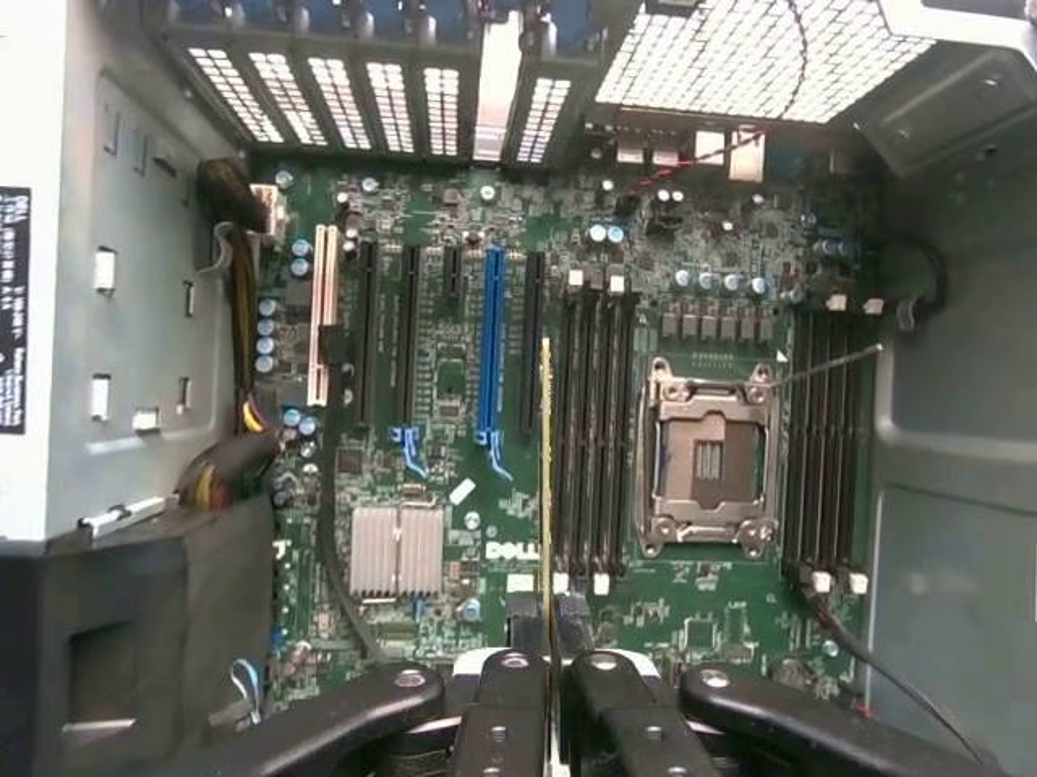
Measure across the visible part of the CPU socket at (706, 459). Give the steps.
True span ≈ 8.3 cm
Edges: (704, 541), (709, 381)
Apparent span = √((709 - 704)² + (541 - 381)²) = 160 px
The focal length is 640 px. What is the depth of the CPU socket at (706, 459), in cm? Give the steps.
Distance from the camera = focal length × true span / apparent span = 640 × 8.3 / 160 = 33.2 cm
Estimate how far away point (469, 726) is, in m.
0.09
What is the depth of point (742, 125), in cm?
30.2
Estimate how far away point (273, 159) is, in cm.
31.3
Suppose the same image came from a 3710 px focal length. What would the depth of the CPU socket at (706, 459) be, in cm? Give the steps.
Distance from the camera = focal length × true span / apparent span = 3710 × 8.3 / 160 = 192.5 cm
